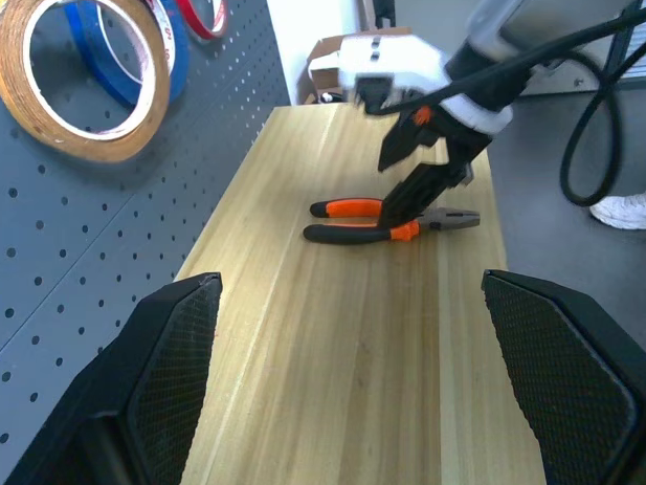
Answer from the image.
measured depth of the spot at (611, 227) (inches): 47.6
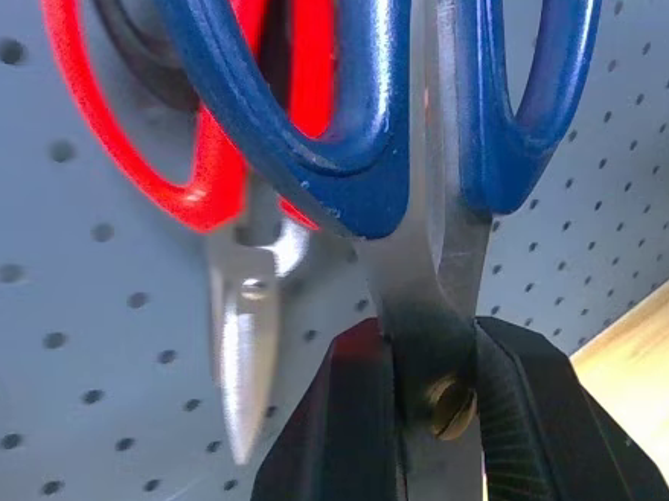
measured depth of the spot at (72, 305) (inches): 6.8
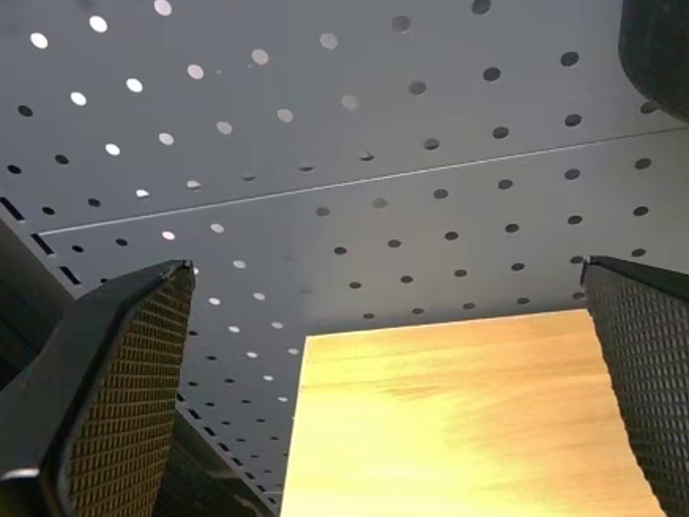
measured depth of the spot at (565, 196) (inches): 9.8
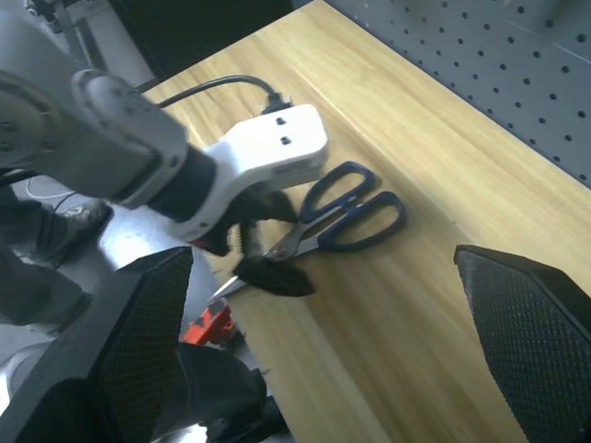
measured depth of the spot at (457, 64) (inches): 14.9
